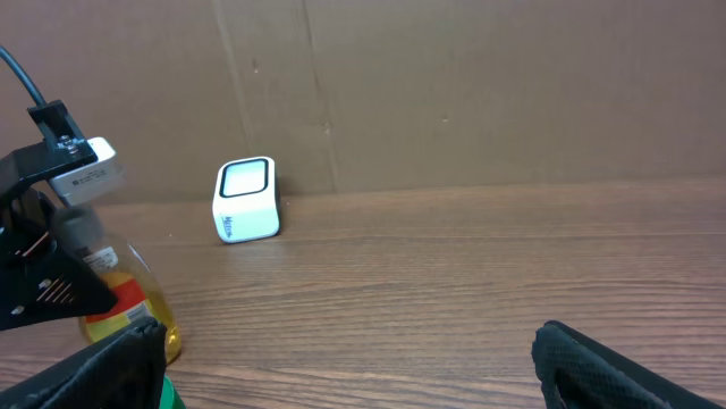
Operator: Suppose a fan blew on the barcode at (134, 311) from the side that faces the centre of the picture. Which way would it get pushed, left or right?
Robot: left
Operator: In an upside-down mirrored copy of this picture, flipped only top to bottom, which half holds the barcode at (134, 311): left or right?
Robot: left
